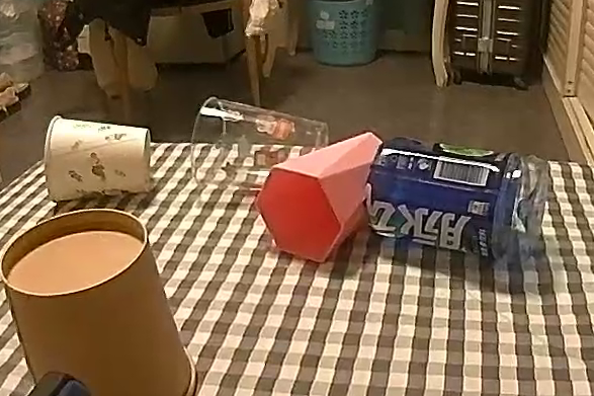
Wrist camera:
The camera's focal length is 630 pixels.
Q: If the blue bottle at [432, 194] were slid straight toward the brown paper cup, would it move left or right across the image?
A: left
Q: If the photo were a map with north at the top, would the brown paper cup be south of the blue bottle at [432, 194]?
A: yes
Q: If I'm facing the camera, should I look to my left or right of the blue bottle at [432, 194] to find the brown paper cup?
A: right
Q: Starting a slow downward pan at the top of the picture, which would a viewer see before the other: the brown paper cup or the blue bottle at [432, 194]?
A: the blue bottle
